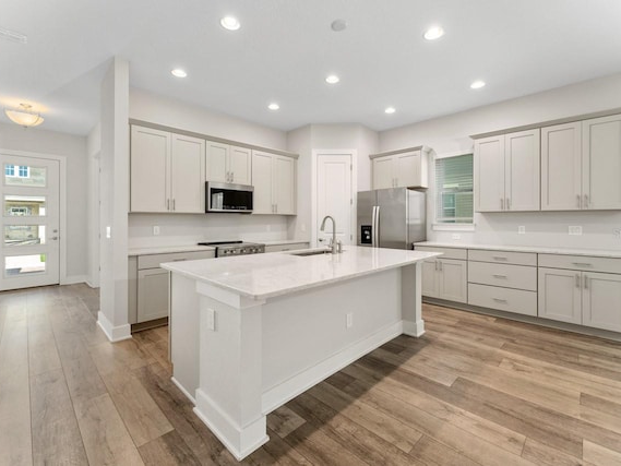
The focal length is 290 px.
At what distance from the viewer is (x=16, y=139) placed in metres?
5.24

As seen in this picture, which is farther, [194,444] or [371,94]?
[371,94]

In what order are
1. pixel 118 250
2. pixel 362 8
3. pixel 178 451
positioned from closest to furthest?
pixel 178 451
pixel 362 8
pixel 118 250

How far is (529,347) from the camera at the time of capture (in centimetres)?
286

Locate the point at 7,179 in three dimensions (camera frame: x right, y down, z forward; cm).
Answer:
(-527, -93, 516)

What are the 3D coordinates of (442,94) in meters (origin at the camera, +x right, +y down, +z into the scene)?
(1.80, -1.88, 3.92)

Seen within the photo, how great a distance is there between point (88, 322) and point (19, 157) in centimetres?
382

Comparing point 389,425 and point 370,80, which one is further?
point 370,80

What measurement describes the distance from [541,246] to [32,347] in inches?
234

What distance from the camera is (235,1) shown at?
231cm

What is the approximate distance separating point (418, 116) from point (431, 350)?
3.68m

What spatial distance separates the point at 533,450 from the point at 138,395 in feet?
8.25

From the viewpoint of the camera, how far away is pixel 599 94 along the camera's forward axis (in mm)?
3419

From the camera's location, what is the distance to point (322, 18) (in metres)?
2.49

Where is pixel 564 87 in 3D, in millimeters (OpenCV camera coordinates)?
(3241, -1848, 3642)

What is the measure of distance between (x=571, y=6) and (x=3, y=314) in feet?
22.7

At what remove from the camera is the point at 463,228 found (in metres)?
4.53

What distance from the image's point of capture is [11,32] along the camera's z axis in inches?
106

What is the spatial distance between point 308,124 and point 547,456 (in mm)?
5024

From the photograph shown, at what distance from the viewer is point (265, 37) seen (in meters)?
2.76

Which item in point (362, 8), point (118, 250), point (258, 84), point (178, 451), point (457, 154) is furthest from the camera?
point (457, 154)

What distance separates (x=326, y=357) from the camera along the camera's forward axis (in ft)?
7.69

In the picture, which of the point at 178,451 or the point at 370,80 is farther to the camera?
the point at 370,80
